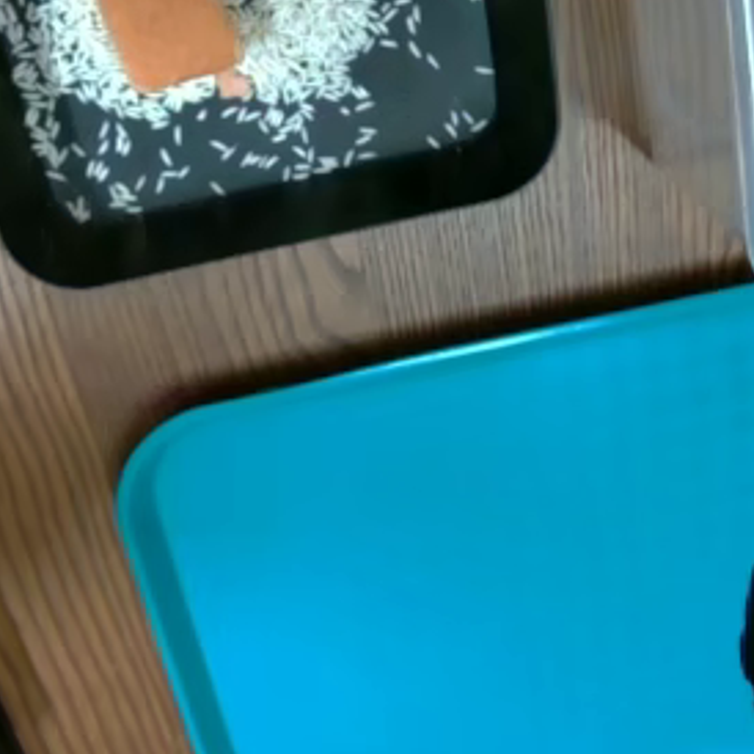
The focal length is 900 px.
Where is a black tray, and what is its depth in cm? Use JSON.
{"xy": [386, 191], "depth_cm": 32.7}
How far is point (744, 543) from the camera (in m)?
0.41
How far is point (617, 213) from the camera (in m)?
0.35
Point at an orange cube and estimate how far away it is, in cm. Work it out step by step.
Position in the image: (166, 15)
Edge pixels: (117, 43), (224, 6)
Span in the image = √((224 − 117)² + (43 − 6)²) = 113 px
Actual span ≈ 3.6 cm
Depth = focal length × actual span ÷ span in the image = 900 × 3.6 ÷ 113 = 28.7 cm
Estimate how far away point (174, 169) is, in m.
0.32
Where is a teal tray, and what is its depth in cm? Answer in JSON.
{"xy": [447, 535], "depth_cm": 39.5}
